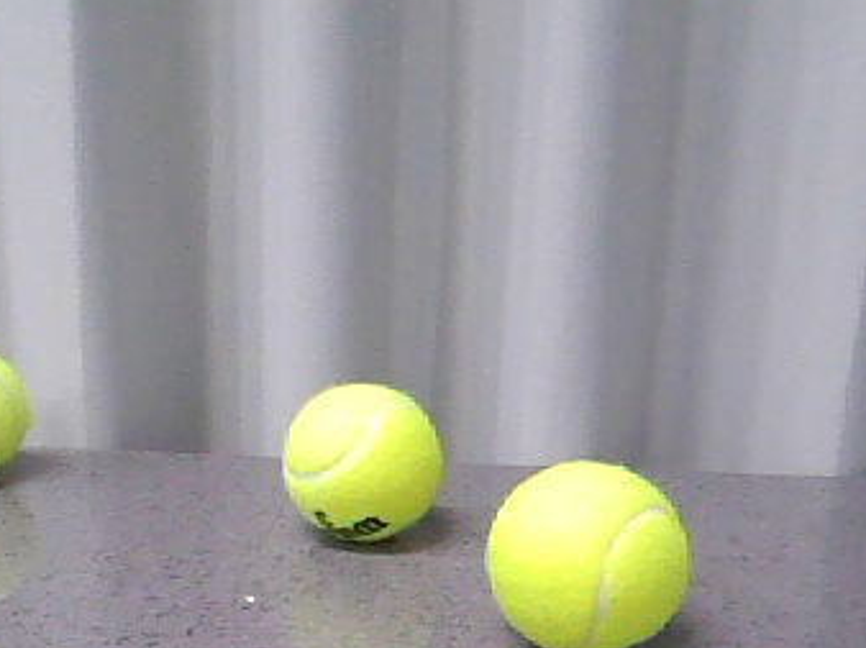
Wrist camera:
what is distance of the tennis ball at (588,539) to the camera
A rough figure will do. About 40 centimeters
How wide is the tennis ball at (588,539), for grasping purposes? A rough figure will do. About 7 centimeters
